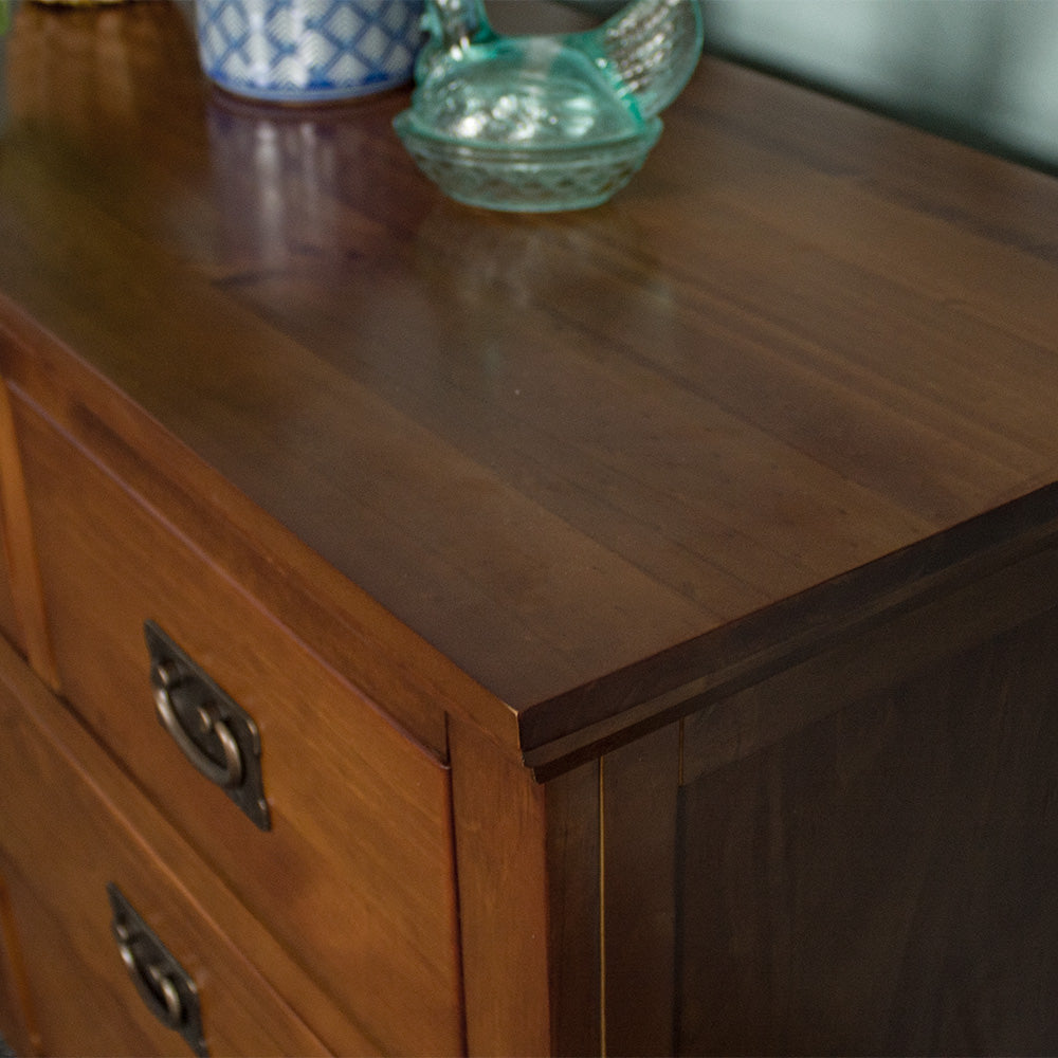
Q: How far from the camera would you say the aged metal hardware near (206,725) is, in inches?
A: 32.2 in
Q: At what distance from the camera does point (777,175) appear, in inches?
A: 36.6 in
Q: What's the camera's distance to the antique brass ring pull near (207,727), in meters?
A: 0.818 m
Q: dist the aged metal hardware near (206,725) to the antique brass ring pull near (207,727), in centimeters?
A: 0.1 cm
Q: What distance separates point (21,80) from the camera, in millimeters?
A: 1044 mm
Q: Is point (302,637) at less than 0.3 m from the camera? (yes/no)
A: no
